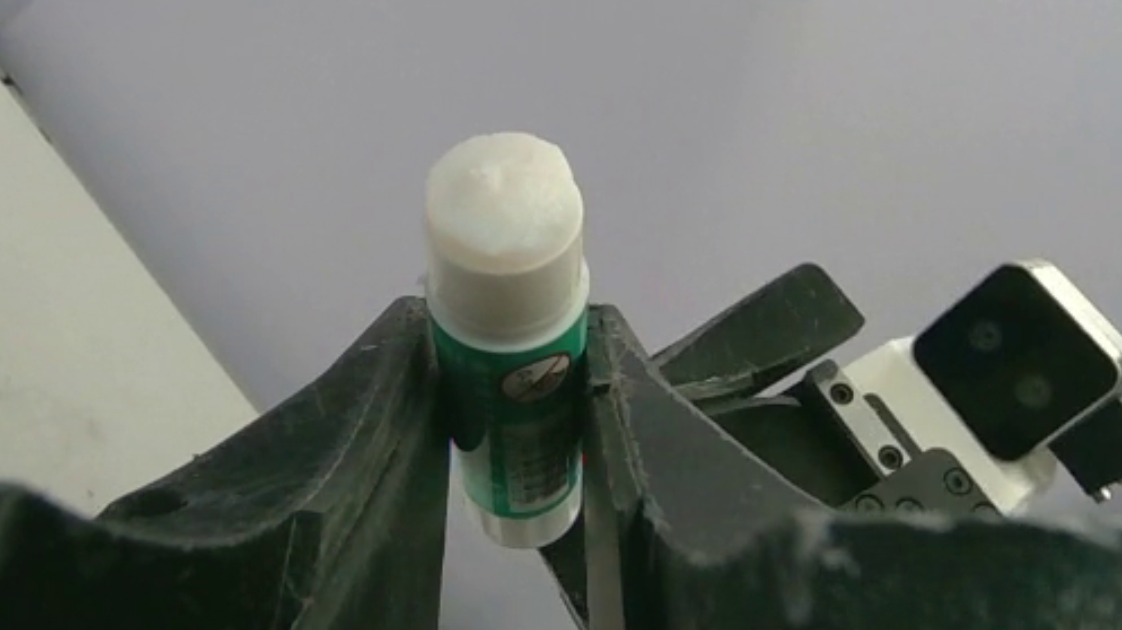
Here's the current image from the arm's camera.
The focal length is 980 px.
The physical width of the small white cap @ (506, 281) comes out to 1.7 cm.
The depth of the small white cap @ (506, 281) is 10.6 cm.
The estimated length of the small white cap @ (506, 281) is 2.4 cm.
